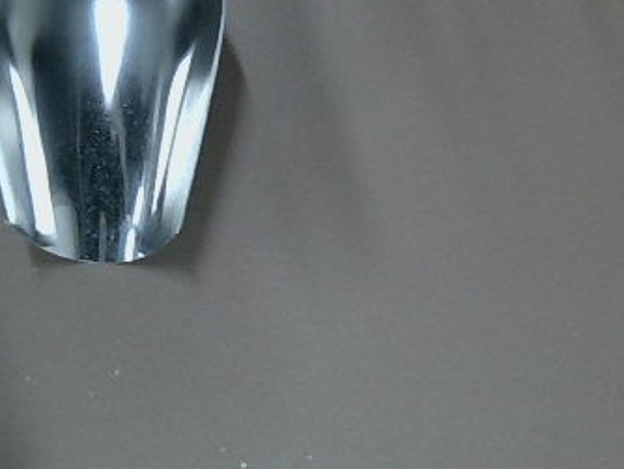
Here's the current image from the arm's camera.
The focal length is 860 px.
Guess how far the point at x=4, y=99 is from the lens. (Unit: cm) -> 32.3 centimetres
How far is the point at x=268, y=232 from me, looking through this camera (cm)? -> 36.0 centimetres
Let me know the depth of the point at x=578, y=370. (Unit: cm) -> 37.2 centimetres
does the point at x=348, y=21 exceed 80 centimetres in distance from the camera -> No
How far away does the point at x=58, y=247 sit from the point where this was shot (cm)? -> 33.5 centimetres
Depth to the point at x=255, y=88, please. (Unit: cm) -> 36.5 centimetres
